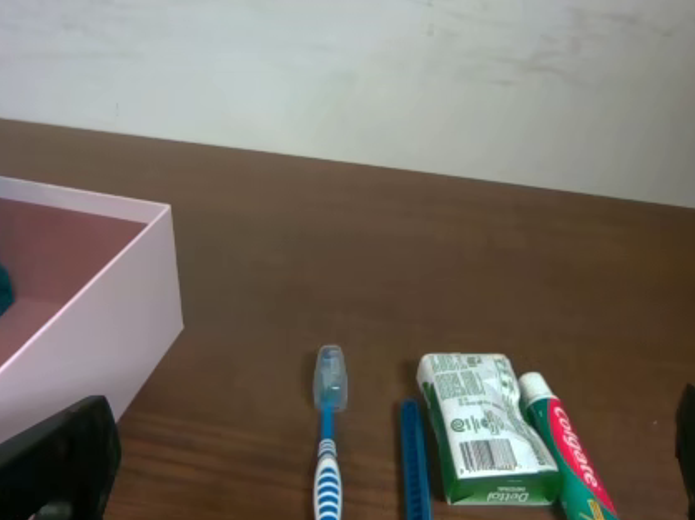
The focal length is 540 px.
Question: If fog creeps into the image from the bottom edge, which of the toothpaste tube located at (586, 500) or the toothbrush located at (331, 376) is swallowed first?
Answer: the toothpaste tube

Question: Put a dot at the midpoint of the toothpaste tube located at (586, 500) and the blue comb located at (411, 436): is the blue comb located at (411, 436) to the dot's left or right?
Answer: left

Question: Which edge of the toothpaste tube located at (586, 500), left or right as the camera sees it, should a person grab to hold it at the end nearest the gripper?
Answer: left

